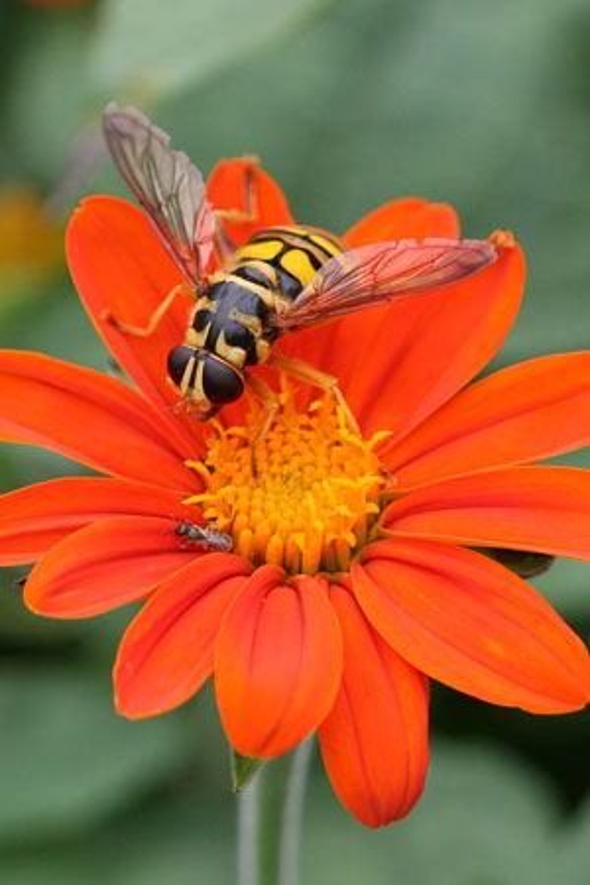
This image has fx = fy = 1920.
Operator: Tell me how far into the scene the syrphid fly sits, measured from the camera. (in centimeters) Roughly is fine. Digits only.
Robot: 17
